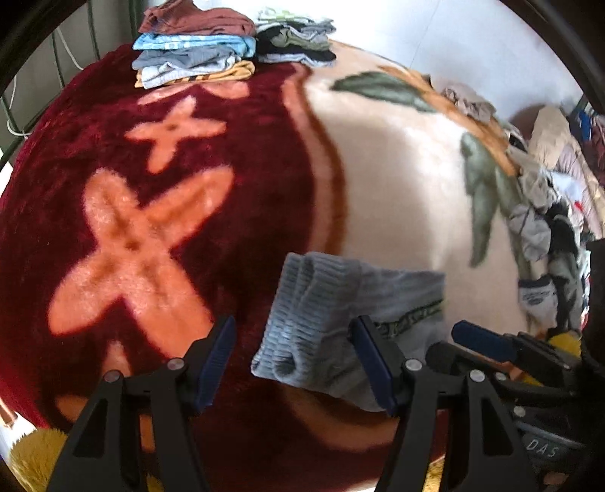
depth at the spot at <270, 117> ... 192mm
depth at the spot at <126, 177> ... 147mm
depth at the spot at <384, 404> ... 66mm
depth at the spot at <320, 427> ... 116mm
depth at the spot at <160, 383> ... 61mm
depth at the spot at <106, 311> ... 114mm
